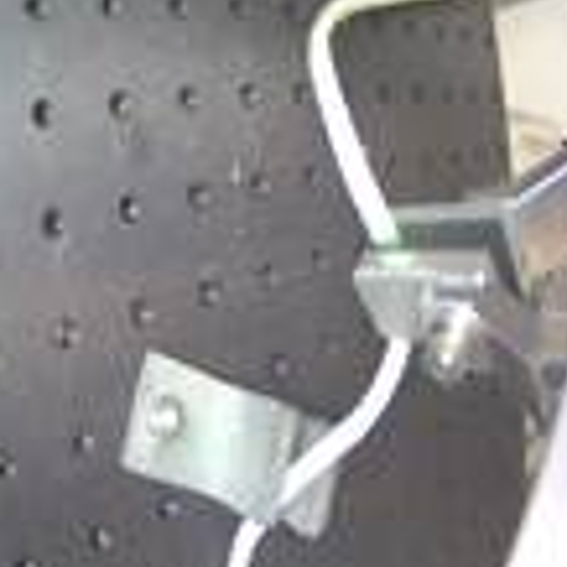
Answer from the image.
**Question:** Need to know if the fixture @ column 221, row 434 is further from the camera than the spot at pixel column 507, row 403.
**Answer:** No

**Question:** Which object lies further away from the lens, the spot at pixel column 257, row 210 or the perforated bench @ column 70, row 174?
**Answer:** The spot at pixel column 257, row 210

**Question:** Which is closer: the spot at pixel column 434, row 49, the spot at pixel column 278, row 174?
**Answer:** The spot at pixel column 278, row 174

**Question:** Please determine how far apart the spot at pixel column 278, row 174 and the perforated bench @ column 70, row 174 are.
**Answer:** Approximately 77 mm

**Question:** Compute the depth of the spot at pixel column 283, row 429 in camera coordinates.
**Answer:** Approximately 164 mm

